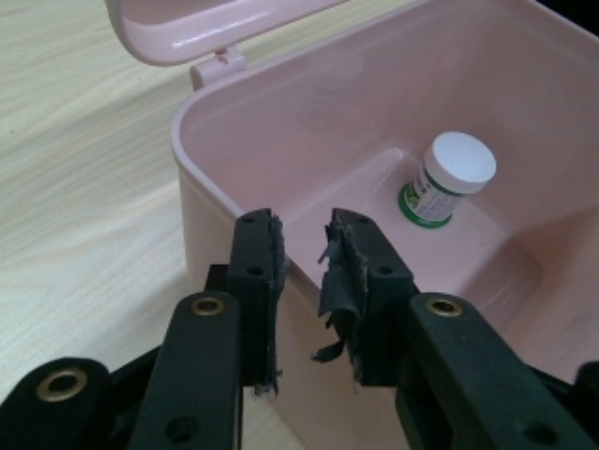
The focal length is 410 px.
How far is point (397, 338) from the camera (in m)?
0.078
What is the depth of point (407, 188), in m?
0.282
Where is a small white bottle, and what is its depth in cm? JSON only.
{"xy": [459, 164], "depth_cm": 24.0}
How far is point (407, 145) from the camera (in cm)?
30.8
